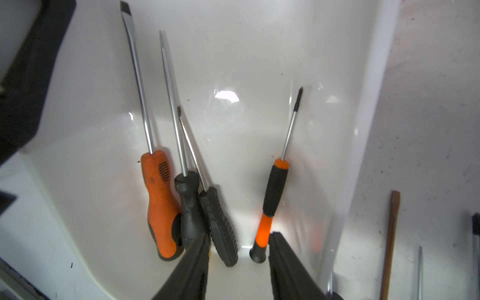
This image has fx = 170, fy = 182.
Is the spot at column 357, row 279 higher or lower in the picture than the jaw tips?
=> Lower
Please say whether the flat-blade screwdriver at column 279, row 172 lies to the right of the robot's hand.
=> Yes
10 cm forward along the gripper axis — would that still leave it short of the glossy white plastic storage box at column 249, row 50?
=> No
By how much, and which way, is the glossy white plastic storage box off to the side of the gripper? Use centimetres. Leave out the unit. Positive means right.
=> 0.7
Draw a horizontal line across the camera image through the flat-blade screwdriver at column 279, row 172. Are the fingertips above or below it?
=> Below
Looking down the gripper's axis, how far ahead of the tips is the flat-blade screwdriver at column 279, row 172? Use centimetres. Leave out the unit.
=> 4.5
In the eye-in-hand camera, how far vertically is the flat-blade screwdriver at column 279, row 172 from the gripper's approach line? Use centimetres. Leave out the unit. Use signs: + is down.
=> -1.5
